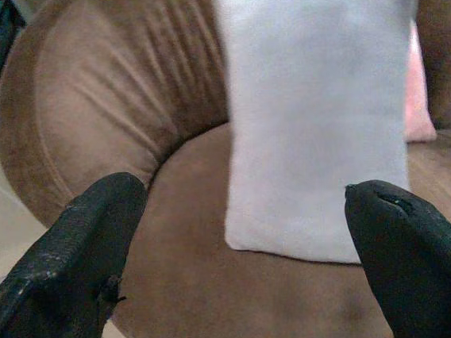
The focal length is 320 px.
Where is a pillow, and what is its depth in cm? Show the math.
Pixel: (316, 46)
Opposite edges: (231, 119), (403, 119)
Size in the image = 403 - 231 = 172 px
True size ~ 22.5 cm
Depth = focal length * true size / size in the image = 320 * 22.5 / 172 = 41.9 cm
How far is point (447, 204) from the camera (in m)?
0.519
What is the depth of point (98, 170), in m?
0.538
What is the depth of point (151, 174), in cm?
68.0
